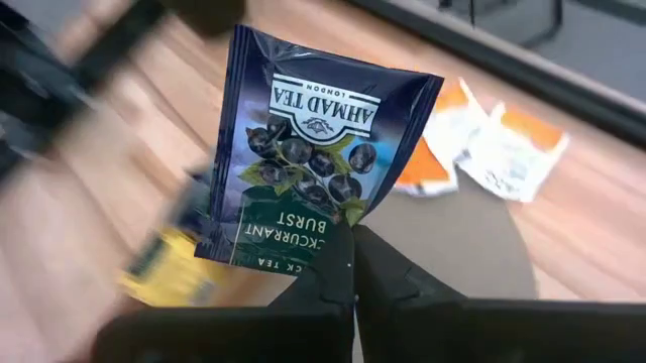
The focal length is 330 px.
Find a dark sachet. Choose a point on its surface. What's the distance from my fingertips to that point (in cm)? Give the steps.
Where the fingertips would meet: at (352, 239), depth ≈ 10.9 cm
Dark sachet: at (326, 112), depth ≈ 9.7 cm
Ahead = object depth − fingertip depth = 9.7 − 10.9 = -1.2 cm
Right of the fingertips ≈ -0.9 cm
Down from the fingertips ≈ -4.0 cm
Distance = √(ahead² + right² + down²) = √((-1.2)² + (-0.9)² + (-4.0)²) = 4.3 cm
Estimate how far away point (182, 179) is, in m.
0.379
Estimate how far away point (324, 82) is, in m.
0.095
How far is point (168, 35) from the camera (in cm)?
46.8
